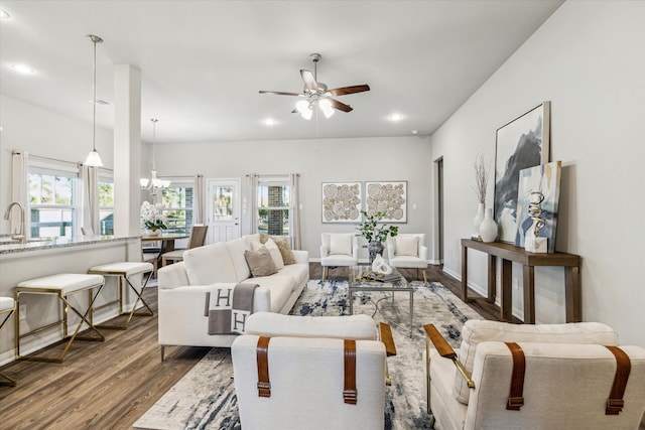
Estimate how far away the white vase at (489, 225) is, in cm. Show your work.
Edges: (488, 207), (488, 242)
True span ≈ 41.2 cm
Apparent span = 242 - 207 = 35 px
Focal length ≈ 310 px
Depth = focal length · true span / apparent span = 310 · 41.2 / 35 = 364.9 cm
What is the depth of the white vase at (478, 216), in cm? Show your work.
Edges: (483, 203), (475, 233)
True span ≈ 39.6 cm
Apparent span = √((483 - 475)² + (233 - 203)²) = 31 px
Depth = focal length · true span / apparent span = 310 · 39.6 / 31 = 396.0 cm
